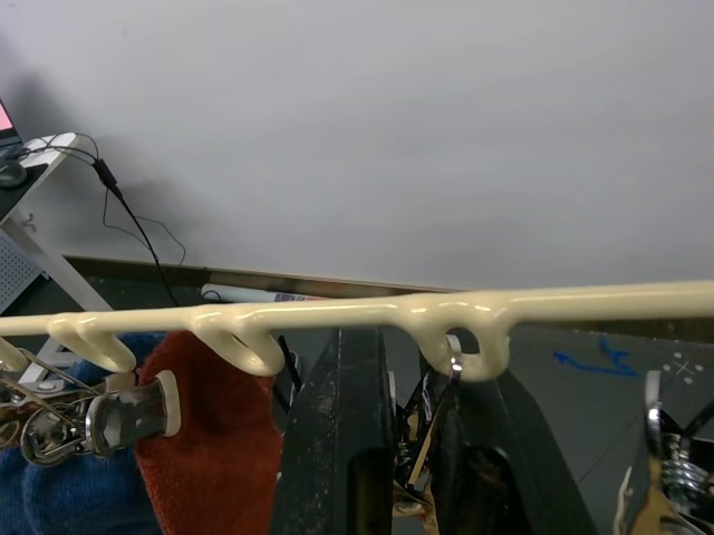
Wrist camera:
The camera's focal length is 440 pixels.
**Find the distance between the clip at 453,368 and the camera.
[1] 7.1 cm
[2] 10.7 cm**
[1] 7.1 cm

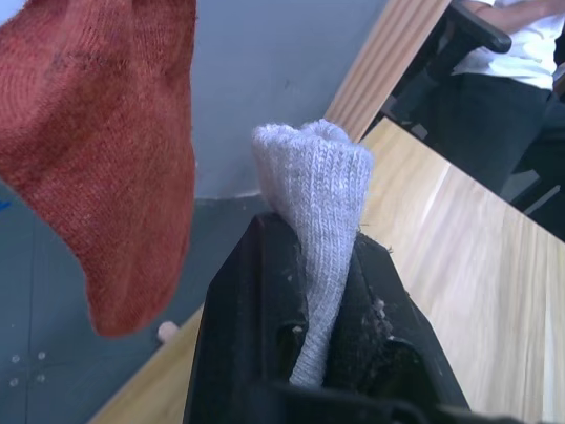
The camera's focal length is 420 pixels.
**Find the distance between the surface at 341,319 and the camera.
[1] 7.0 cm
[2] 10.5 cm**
[1] 7.0 cm

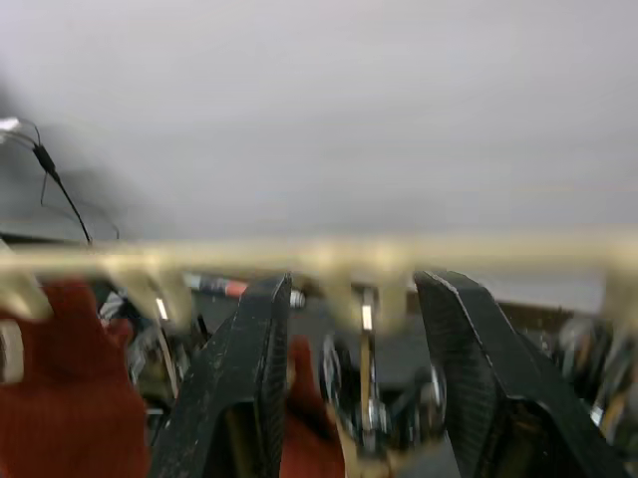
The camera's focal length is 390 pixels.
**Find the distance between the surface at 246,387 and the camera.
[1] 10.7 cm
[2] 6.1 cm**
[2] 6.1 cm

